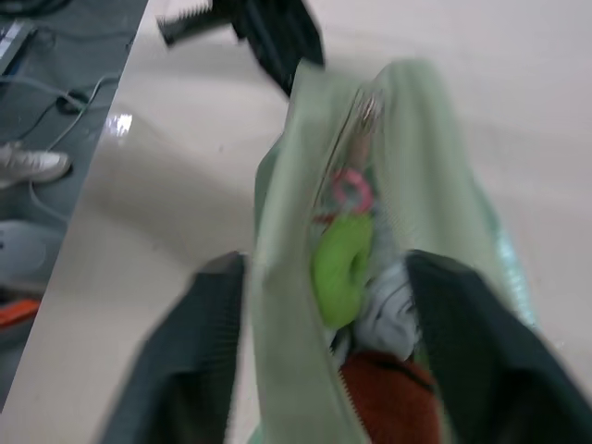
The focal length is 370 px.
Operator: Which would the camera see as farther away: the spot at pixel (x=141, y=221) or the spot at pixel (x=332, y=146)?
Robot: spot at pixel (x=141, y=221)
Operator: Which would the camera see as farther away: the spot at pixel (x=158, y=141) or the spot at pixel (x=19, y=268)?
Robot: spot at pixel (x=19, y=268)
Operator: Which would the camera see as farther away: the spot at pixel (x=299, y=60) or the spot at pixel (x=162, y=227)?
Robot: spot at pixel (x=162, y=227)
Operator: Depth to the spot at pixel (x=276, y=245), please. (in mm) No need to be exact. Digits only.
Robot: 113
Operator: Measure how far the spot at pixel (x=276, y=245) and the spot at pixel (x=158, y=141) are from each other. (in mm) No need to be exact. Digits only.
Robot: 259
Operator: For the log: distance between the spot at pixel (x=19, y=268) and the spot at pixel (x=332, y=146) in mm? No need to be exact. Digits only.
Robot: 408
